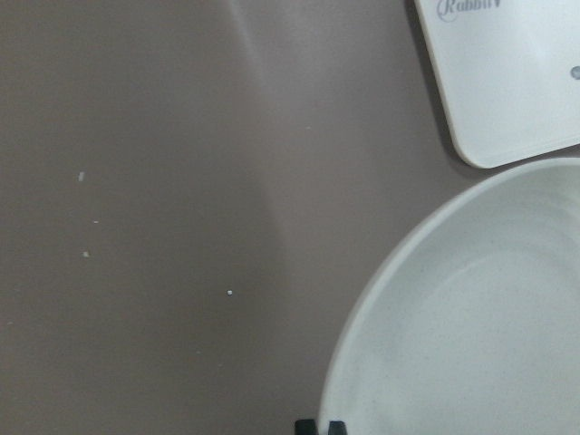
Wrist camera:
Report the depth value at the spot at pixel (34, 236). (in centimetres)
31 centimetres

closer to camera: the spot at pixel (294, 51) or the spot at pixel (392, 420)?
the spot at pixel (392, 420)

How far off is the spot at pixel (391, 140) from whoever took this picture, in centimetres?
39 centimetres

depth of the spot at pixel (26, 281)
(in centimetres)
30 centimetres

Compute the depth of the spot at pixel (58, 346) in camera coordinates. (in centimetres)
31 centimetres

What's the depth to the spot at pixel (95, 349), in centimetres?
31 centimetres

